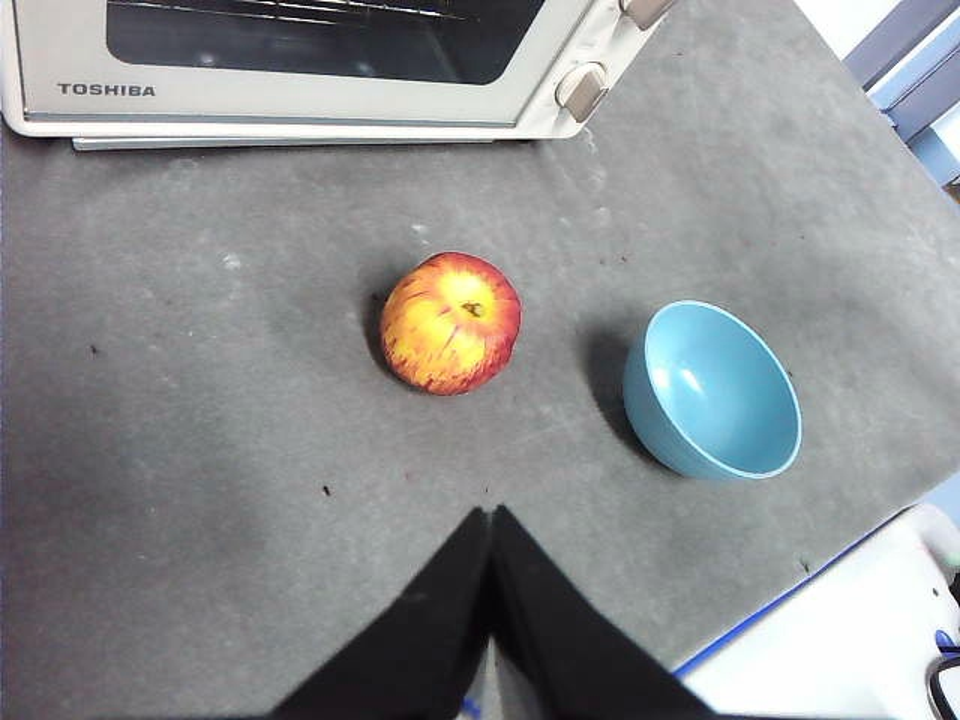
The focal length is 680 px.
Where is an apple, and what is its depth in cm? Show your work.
Position in the image: (452, 314)
Opposite edges: (400, 375), (502, 273)
Size in the image = sqrt((502 - 400)^2 + (375 - 273)^2) = 144 px
Real size: about 7.9 cm
Distance from the camera = focal length * real size / size in the image = 680 * 7.9 / 144 = 37.3 cm
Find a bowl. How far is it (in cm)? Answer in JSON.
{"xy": [711, 404], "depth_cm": 48.2}
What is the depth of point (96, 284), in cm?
33.7
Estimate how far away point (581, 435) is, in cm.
43.1
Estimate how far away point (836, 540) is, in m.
0.489
